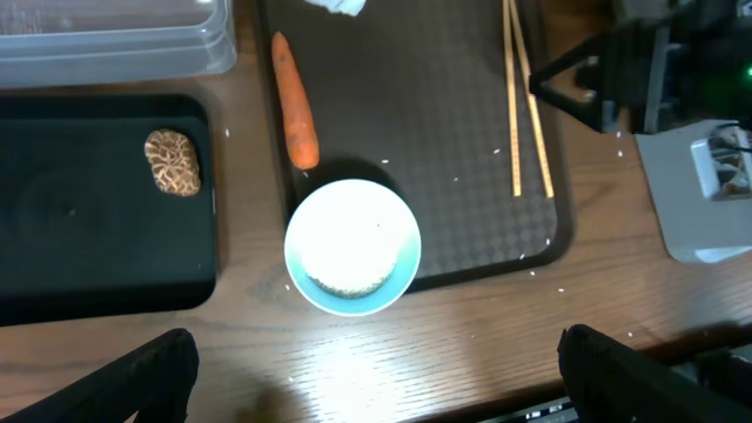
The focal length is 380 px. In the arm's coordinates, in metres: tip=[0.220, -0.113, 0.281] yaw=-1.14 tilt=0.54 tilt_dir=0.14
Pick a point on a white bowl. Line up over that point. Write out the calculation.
White bowl: at (354, 248)
Spot straight below the gripper: (328, 263)
Offset right in the picture ≈ 0.025 m
Offset up in the picture ≈ 0.015 m
Picture right, in the arm's axes = (cos(yaw), sin(yaw)) = (cos(-1.14), sin(-1.14)) = (0.418, -0.909)
Picture up, in the arm's axes = (-sin(yaw), cos(yaw)) = (0.909, 0.418)
Move = offset right × picture right + offset up × picture up = 0.025 × (0.418, -0.909) + 0.015 × (0.909, 0.418) = (0.024, -0.016) m
Target = tip + move = (0.220, -0.113) + (0.024, -0.016) = (0.244, -0.129) m
Distance to move = √(0.024² + (-0.016)²) = 0.029 m
Lined up already (within 0.02 m)? 0.029 ≥ 0.02, so no
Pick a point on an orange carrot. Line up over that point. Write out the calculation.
Orange carrot: at (295, 118)
Spot straight below the gripper: (328, 263)
Offset right in the picture ≈ -0.034 m
Offset up in the picture ≈ 0.135 m
Picture right, in the arm's axes = (cos(yaw), sin(yaw)) = (cos(-1.14), sin(-1.14)) = (0.418, -0.909)
Picture up, in the arm's axes = (-sin(yaw), cos(yaw)) = (0.909, 0.418)
Move = offset right × picture right + offset up × picture up = -0.034 × (0.418, -0.909) + 0.135 × (0.909, 0.418) = (0.109, 0.087) m
Target = tip + move = (0.220, -0.113) + (0.109, 0.087) = (0.329, -0.026) m
Distance to move = √(0.109² + 0.087²) = 0.139 m
Lined up already (within 0.02 m)? 0.139 ≥ 0.02, so no
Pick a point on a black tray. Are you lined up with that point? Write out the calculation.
Black tray: at (71, 248)
Spot straight below the gripper: (328, 263)
Offset right in the picture ≈ -0.232 m
Offset up in the picture ≈ 0.012 m
Picture right, in the arm's axes = (cos(yaw), sin(yaw)) = (cos(-1.14), sin(-1.14)) = (0.418, -0.909)
Picture up, in the arm's axes = (-sin(yaw), cos(yaw)) = (0.909, 0.418)
Move = offset right × picture right + offset up × picture up = -0.232 × (0.418, -0.909) + 0.012 × (0.909, 0.418) = (-0.086, 0.216) m
Target = tip + move = (0.220, -0.113) + (-0.086, 0.216) = (0.134, 0.103) m
Distance to move = √((-0.086)² + 0.216²) = 0.232 m
Lined up (within 0.02 m)? 0.232 ≥ 0.02, so no
